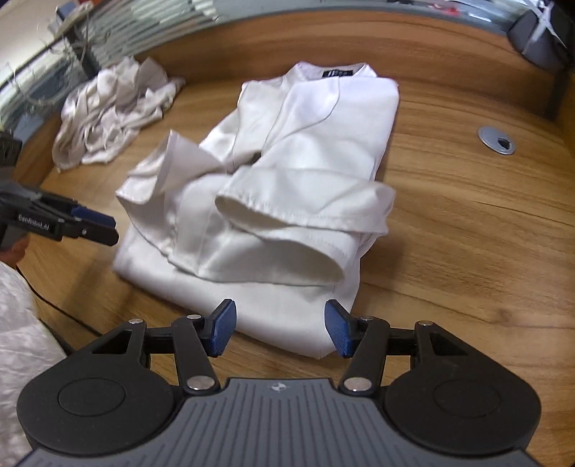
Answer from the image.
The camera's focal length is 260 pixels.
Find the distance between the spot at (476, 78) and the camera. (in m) The depth is 0.288 metres.
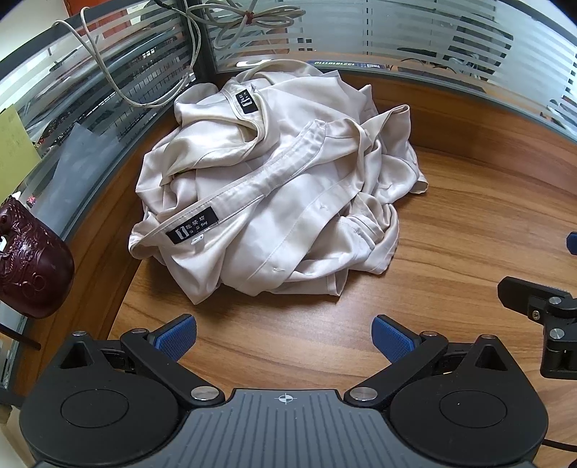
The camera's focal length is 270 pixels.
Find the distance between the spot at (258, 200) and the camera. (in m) The depth is 0.273 metres.
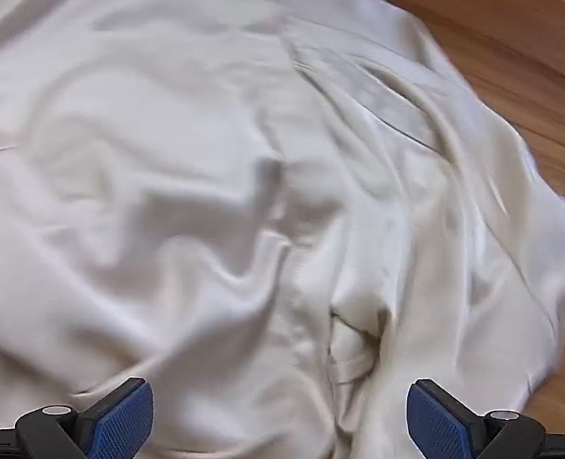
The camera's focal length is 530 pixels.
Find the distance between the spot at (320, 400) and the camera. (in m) The depth is 0.233 metres.
